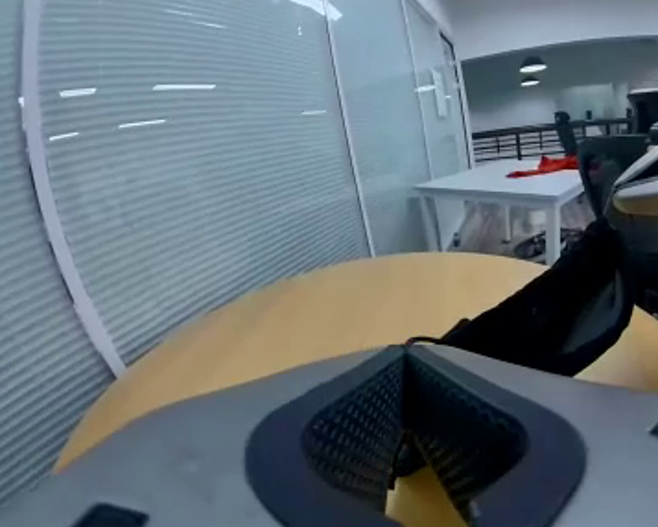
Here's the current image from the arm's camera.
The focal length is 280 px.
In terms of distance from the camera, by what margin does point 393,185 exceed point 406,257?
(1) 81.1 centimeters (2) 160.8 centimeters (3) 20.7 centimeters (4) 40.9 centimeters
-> (1) 81.1 centimeters
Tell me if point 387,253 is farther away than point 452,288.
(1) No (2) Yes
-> (2) Yes
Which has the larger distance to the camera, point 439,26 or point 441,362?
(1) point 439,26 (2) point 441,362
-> (1) point 439,26
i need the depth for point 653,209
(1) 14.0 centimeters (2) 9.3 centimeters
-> (1) 14.0 centimeters
